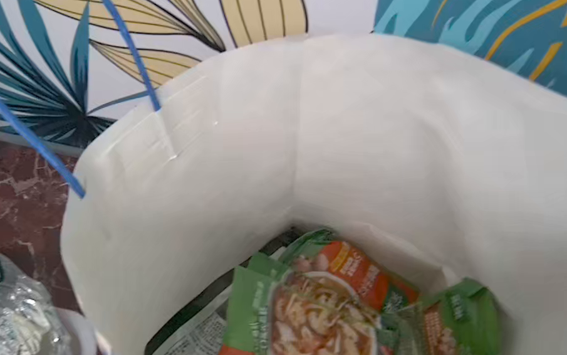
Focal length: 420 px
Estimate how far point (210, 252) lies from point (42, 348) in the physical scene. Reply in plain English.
Around 16 centimeters, point to point.
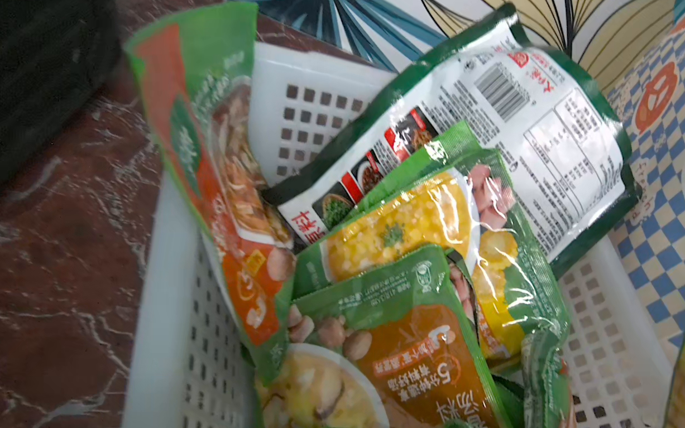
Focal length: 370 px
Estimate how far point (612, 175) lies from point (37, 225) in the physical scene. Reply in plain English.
Around 35 centimeters, point to point.
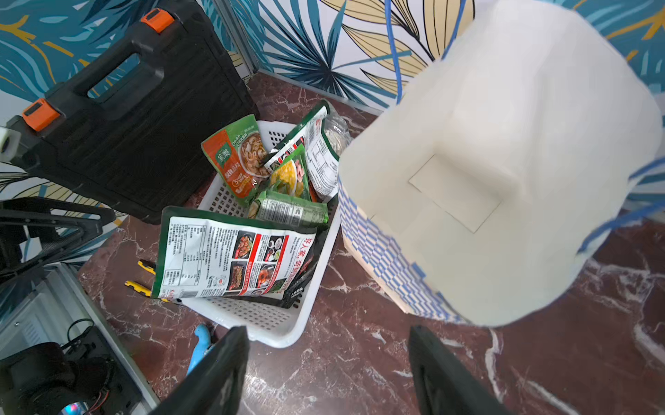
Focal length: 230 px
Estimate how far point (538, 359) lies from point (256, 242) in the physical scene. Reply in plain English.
Around 45 centimeters, point to point.
